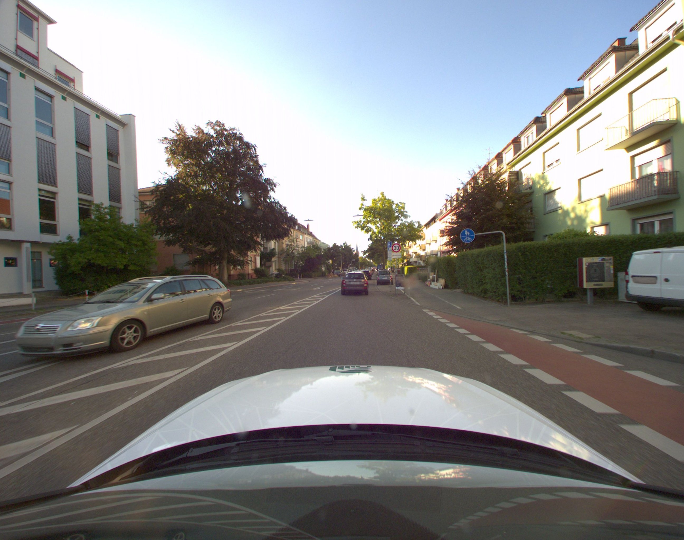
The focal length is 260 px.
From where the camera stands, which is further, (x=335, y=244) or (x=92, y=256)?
(x=335, y=244)

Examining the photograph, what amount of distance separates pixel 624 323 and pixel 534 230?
15907mm

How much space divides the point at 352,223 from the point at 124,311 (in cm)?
3047

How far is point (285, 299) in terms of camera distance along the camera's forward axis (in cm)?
1456

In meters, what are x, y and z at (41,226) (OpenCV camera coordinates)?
(-22.08, -2.98, 18.52)

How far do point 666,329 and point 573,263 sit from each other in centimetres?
479

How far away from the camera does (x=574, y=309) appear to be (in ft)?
27.7

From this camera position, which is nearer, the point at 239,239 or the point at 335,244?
the point at 239,239

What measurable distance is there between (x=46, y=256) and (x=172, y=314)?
23.3 metres

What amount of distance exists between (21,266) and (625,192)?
36.8 metres

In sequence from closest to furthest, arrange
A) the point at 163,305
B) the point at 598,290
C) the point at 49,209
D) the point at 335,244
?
the point at 163,305
the point at 598,290
the point at 49,209
the point at 335,244

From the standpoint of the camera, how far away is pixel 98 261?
17.2 meters

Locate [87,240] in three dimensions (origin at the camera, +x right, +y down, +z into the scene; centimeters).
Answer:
(-1836, -197, 1813)

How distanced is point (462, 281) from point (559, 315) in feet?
25.1

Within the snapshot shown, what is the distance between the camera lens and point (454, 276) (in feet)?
59.0

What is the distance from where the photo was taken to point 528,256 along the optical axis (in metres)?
9.94

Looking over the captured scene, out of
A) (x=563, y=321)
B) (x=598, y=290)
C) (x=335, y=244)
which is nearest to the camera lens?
(x=563, y=321)

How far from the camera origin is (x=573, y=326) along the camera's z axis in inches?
255

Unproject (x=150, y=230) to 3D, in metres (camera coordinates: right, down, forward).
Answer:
(-14.84, -2.86, 19.38)

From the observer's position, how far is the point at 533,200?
19905mm

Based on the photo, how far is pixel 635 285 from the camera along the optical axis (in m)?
7.29

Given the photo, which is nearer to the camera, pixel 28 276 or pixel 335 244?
pixel 28 276

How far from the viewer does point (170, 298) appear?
20.4ft
